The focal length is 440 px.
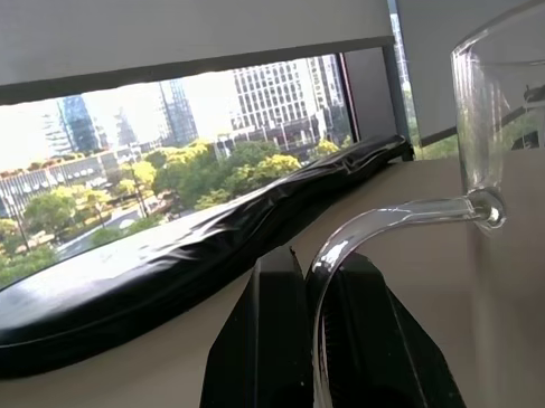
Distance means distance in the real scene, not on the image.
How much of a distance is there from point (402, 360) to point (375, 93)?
0.962 m

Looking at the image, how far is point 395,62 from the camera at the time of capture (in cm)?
94.7

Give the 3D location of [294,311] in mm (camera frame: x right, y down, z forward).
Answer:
(4, 17, 71)

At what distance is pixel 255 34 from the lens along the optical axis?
0.701 meters

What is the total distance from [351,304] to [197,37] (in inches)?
24.23

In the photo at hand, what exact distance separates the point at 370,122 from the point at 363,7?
23.2 cm

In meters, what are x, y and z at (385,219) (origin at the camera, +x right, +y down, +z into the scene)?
(0.023, 0.003, 0.089)

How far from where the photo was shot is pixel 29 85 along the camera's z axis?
483mm

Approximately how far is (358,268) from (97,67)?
53.2 centimetres

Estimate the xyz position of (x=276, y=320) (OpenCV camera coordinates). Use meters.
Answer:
(0.001, 0.018, 0.069)

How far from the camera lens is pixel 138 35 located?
56.0 cm

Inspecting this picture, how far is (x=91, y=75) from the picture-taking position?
52.6cm

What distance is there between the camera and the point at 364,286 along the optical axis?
75 millimetres

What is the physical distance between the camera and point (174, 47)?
0.597 meters

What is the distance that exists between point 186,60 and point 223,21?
92 mm

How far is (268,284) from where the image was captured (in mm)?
76

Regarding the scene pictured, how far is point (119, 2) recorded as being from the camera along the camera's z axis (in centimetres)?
54.1
